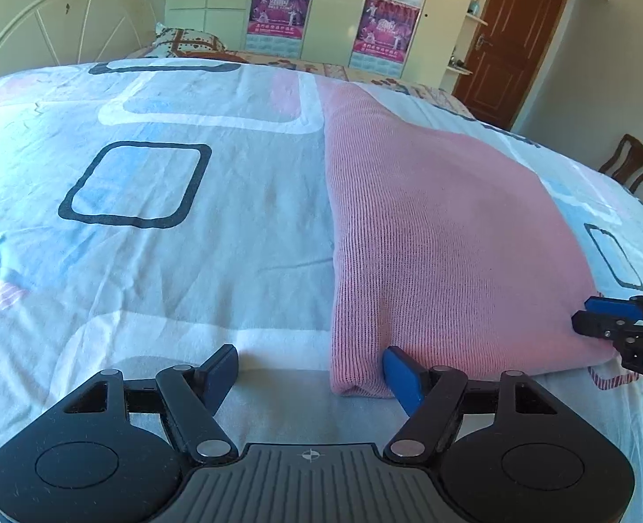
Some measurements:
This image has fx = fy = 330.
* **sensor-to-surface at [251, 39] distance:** 1877mm
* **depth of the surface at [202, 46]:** 1214mm
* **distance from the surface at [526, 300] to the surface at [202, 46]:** 1595mm
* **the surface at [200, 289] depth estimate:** 164mm
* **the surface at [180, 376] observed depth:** 89mm
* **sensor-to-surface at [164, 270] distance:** 165mm
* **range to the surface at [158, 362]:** 131mm
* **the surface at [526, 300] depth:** 181mm
